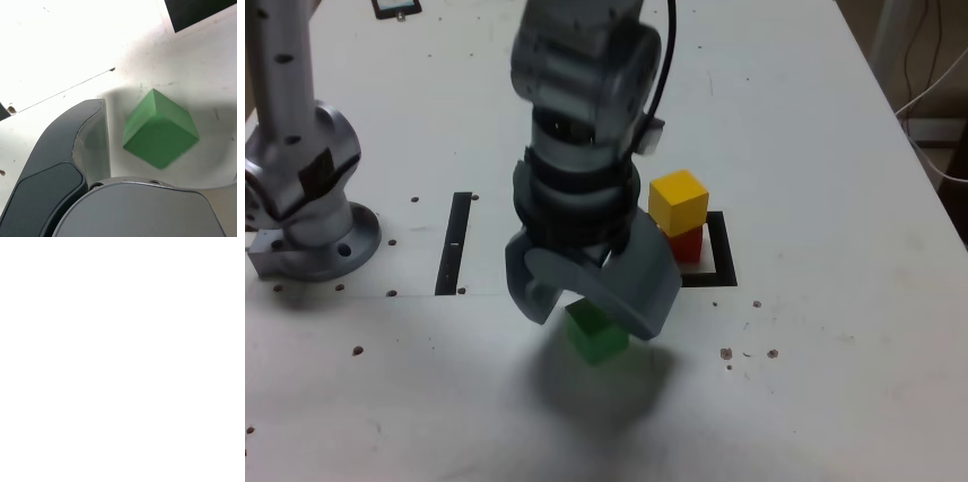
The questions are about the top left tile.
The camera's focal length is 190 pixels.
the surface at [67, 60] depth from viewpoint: 15.7 cm.
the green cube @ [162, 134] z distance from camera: 13.8 cm.
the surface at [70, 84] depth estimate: 16.7 cm.
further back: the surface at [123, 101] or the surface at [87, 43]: The surface at [123, 101].
